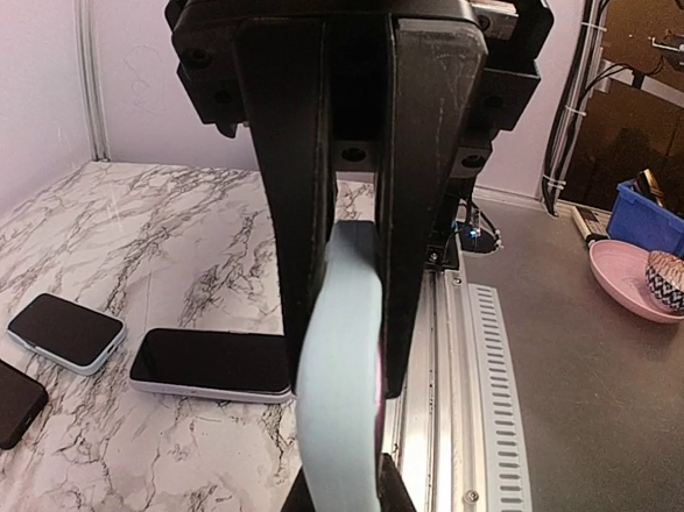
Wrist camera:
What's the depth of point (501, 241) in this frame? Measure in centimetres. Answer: around 57.0 cm
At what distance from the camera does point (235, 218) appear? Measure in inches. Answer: around 22.3 in
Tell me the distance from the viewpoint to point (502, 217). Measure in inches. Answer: around 25.3 in
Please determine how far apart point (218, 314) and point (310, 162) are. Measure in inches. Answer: around 13.9 in
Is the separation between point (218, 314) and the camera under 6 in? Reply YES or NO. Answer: NO
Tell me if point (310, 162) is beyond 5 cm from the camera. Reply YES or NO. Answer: YES
